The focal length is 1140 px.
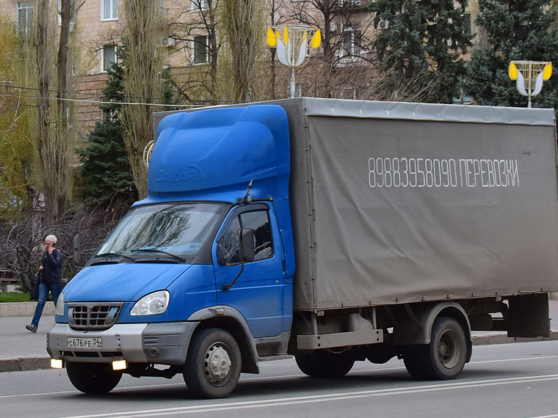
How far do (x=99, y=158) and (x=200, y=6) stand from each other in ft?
27.0

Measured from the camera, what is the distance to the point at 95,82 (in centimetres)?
6247

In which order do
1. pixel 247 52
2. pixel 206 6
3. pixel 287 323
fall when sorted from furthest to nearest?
pixel 206 6 → pixel 247 52 → pixel 287 323

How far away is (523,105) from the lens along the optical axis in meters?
42.0

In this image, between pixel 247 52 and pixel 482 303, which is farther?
pixel 247 52

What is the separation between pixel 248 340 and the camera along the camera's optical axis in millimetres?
12389

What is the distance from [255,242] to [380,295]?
1843mm

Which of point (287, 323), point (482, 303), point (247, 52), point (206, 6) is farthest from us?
point (206, 6)

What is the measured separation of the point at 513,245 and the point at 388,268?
7.89ft

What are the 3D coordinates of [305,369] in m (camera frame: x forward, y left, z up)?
(15.31, -0.36, -2.14)

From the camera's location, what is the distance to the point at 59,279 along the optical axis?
838 inches

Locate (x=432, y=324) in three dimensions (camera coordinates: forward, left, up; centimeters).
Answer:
(1417, -190, -143)

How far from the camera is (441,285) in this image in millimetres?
14219

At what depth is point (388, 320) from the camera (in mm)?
14200

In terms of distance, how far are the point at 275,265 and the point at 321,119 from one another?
1.77m

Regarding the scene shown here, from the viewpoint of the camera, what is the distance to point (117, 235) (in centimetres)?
1307

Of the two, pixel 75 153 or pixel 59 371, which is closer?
pixel 59 371

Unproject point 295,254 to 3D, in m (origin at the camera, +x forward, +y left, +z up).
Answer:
(12.96, -0.19, -0.51)

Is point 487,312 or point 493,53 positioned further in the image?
point 493,53

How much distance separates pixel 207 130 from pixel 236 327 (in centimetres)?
235

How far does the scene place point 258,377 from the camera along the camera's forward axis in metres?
15.5

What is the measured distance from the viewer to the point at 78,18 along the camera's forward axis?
62303mm

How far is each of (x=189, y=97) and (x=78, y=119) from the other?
5.46 meters
